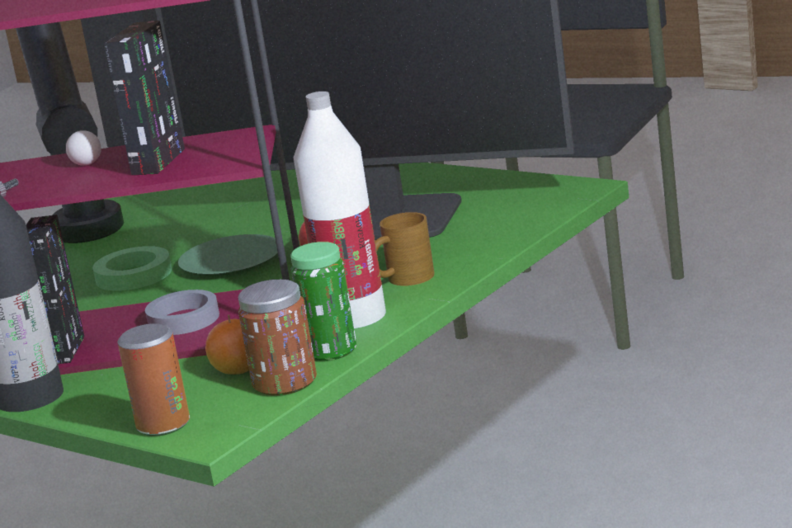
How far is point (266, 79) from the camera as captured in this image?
2.426 m

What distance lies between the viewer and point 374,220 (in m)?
2.730

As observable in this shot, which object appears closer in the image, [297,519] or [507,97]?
[507,97]

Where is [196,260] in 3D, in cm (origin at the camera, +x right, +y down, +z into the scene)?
(-29.8, -0.6, 268.2)

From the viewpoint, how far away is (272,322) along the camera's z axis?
7.124ft

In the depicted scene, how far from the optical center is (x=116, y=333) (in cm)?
245.2

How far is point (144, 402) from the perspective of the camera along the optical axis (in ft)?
7.007

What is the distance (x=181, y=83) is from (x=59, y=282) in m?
0.496

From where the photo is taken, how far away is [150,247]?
106.98 inches

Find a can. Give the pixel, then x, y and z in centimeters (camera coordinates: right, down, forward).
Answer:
(153, 379), at (-28.7, 13.7, 212.4)

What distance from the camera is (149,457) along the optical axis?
6.974 feet

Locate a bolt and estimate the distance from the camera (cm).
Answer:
(7,186), 231.7 cm

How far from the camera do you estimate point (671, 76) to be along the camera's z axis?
5624 mm

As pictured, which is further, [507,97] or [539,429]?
[539,429]

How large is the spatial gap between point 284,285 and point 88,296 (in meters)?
0.523

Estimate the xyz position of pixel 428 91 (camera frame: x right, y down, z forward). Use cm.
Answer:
(4.8, -25.4, 265.0)

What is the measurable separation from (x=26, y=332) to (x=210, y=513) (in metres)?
1.204

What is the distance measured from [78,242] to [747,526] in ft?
4.017

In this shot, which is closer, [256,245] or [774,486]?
[256,245]
